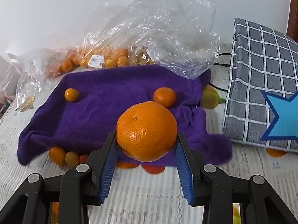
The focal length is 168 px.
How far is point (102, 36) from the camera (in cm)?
47.8
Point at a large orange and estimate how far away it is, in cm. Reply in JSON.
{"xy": [146, 133], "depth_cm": 9.7}
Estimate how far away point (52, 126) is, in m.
0.313
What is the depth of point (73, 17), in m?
0.491
